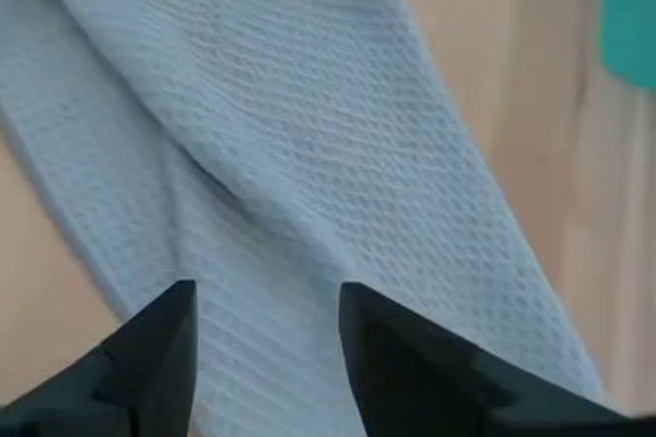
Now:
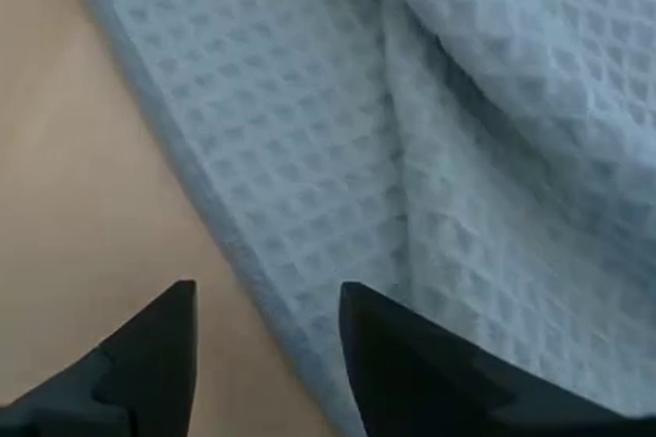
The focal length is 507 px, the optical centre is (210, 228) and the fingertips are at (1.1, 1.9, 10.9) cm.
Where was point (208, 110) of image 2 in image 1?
[68, 184]
